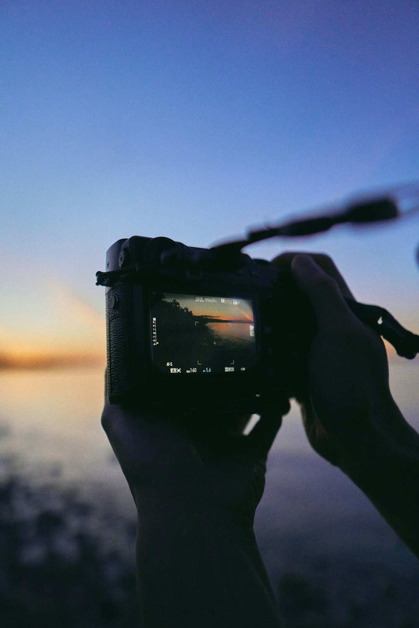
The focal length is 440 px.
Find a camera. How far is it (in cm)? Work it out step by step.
Location: (200, 328)
Endpoints: (106, 301), (304, 354)
Size in the image = √((304 - 106)² + (354 - 301)²) = 205 px
True size ≈ 11.8 cm
Depth = focal length · true size / size in the image = 440 · 11.8 / 205 = 25.3 cm
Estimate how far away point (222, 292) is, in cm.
27.0
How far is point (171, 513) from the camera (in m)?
0.195
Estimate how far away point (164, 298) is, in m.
0.245
